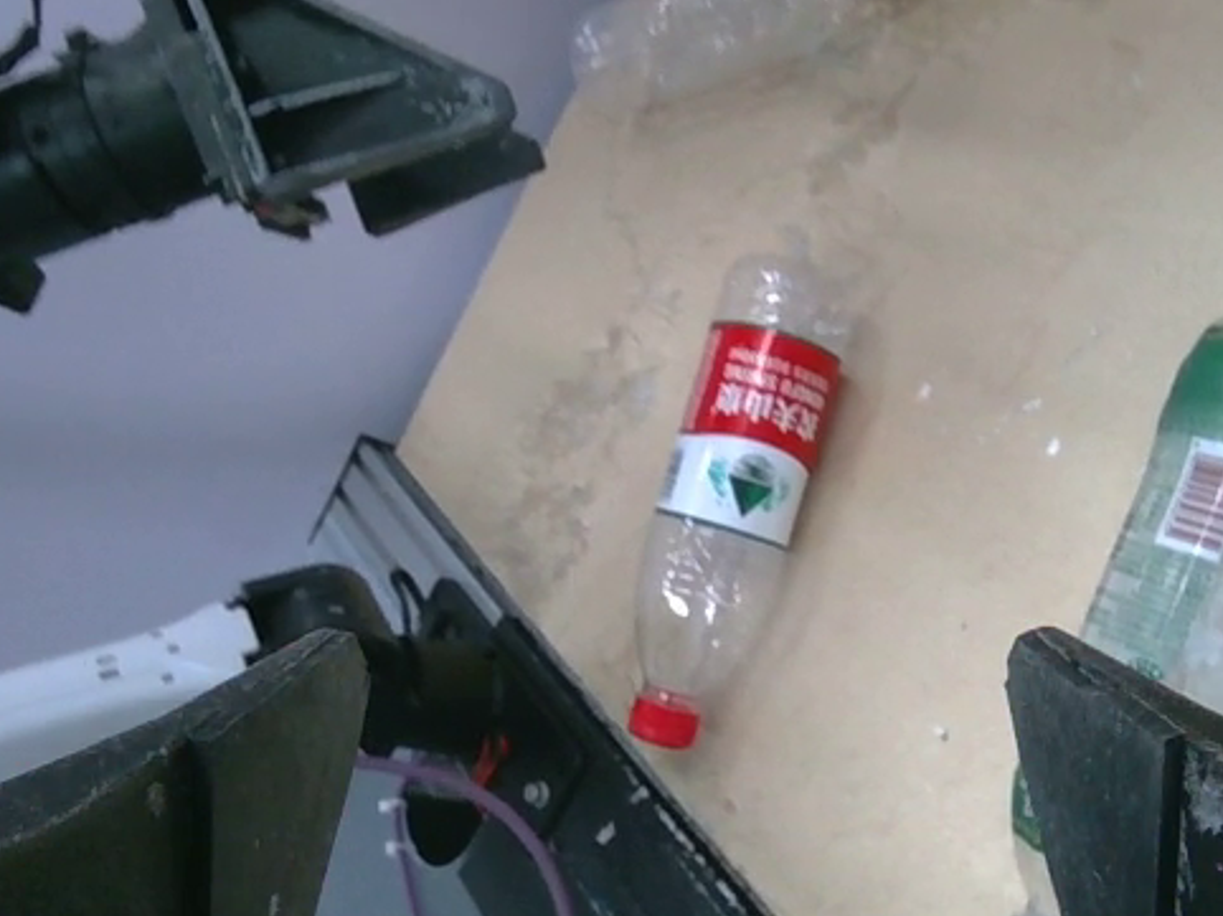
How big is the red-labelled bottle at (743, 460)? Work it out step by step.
Actual size: about 22.9 cm
Edge pixels: (656, 745), (806, 259)
Apparent size = sqrt((806 - 656)^2 + (745 - 259)^2) = 509 px
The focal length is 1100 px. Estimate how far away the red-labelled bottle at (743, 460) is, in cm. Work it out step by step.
Distance from the camera = focal length * actual size / apparent size = 1100 * 22.9 / 509 = 49.5 cm
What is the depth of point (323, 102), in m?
0.336
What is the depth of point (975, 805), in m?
0.421
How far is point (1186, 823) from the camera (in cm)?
9.8
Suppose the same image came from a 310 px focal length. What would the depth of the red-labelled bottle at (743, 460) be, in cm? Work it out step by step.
Distance from the camera = focal length * actual size / apparent size = 310 * 22.9 / 509 = 13.9 cm
